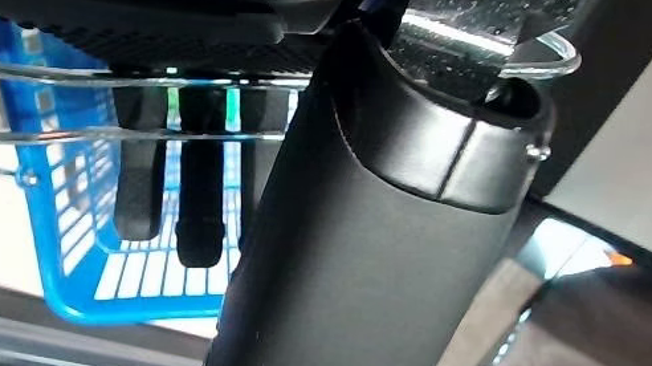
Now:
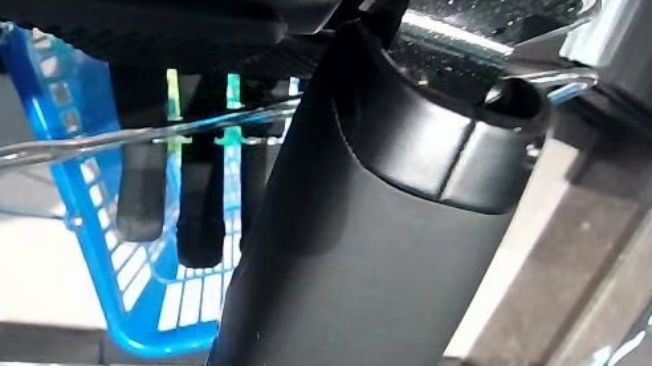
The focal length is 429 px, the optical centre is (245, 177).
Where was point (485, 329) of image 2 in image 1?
hidden
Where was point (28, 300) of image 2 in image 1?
out of view
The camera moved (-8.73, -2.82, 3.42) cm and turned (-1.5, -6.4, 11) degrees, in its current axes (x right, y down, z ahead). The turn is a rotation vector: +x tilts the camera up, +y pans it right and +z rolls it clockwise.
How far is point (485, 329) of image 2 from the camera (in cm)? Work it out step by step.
In image 1: hidden, so can't triangulate
Estimated depth: about 91.3 cm
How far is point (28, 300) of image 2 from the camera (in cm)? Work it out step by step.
In image 1: out of view, so can't triangulate
Estimated depth: about 60.4 cm
